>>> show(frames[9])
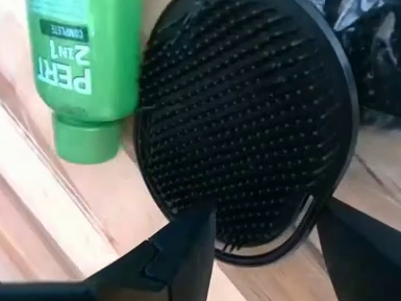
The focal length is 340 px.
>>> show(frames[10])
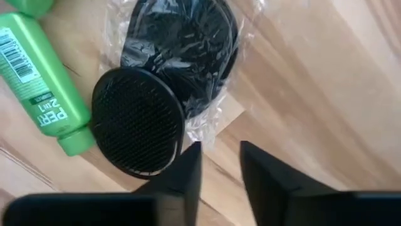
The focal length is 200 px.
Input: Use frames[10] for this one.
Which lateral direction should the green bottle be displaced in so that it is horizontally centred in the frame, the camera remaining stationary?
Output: Right.
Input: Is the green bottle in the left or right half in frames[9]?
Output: Left.
